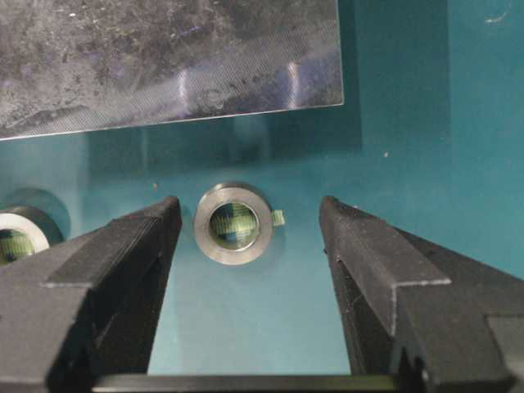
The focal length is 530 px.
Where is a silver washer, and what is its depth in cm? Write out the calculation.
Pixel: (228, 192)
Endpoints: (233, 183), (233, 264)
Apparent size = 264 - 183 = 81 px
Physical size ≈ 2.6 cm
Depth = focal length × physical size / apparent size = 530 × 2.6 / 81 = 17.0 cm
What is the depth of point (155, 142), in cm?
16.5
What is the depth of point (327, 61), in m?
0.138
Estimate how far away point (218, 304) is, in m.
0.178
